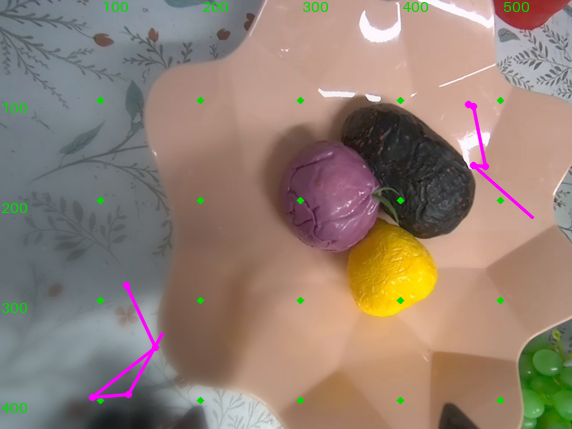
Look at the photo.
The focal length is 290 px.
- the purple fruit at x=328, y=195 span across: 5.1 centimeters
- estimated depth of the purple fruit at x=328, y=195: 14.5 centimeters
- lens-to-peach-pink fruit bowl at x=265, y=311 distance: 16.7 centimeters
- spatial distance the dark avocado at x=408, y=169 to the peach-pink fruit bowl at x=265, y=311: 11.0 centimeters
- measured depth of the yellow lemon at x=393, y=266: 15.8 centimeters
